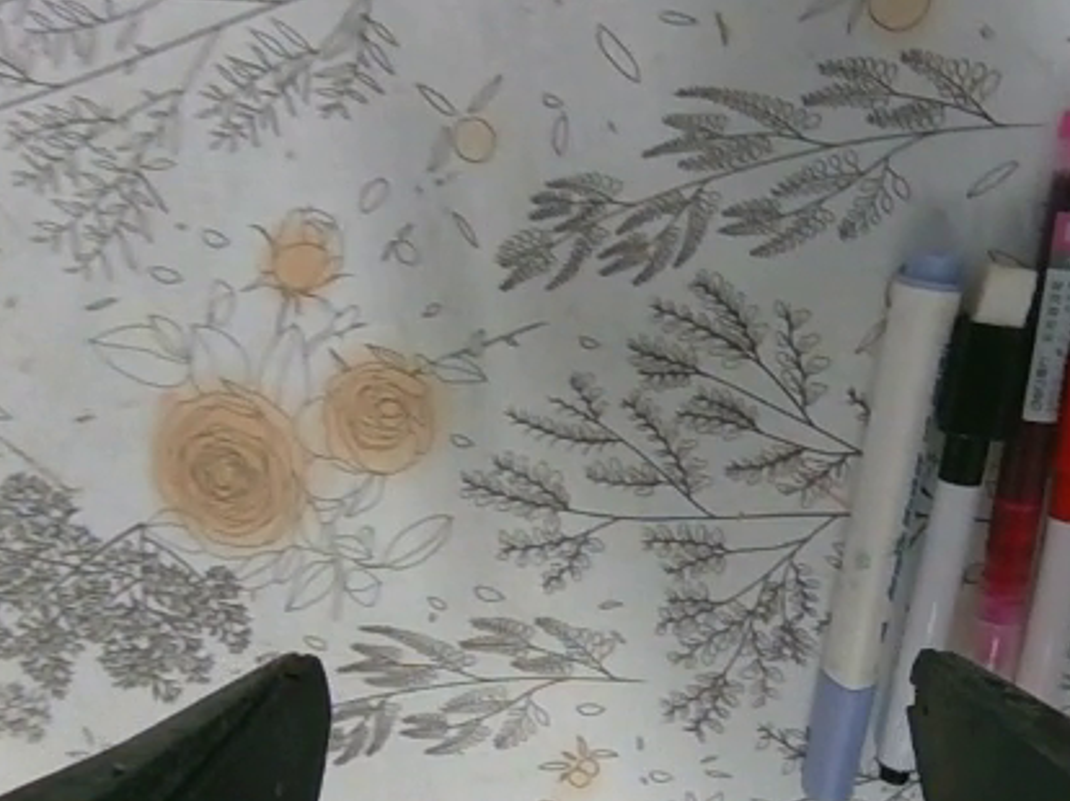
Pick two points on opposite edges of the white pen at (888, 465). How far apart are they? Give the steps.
Physical size: about 12.2 cm
Edges: (818, 799), (933, 255)
Size in pixels = sqrt((933 - 818)^2 + (799 - 255)^2) = 556 px
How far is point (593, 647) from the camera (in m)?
0.264
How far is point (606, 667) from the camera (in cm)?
26.5
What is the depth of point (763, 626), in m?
0.255
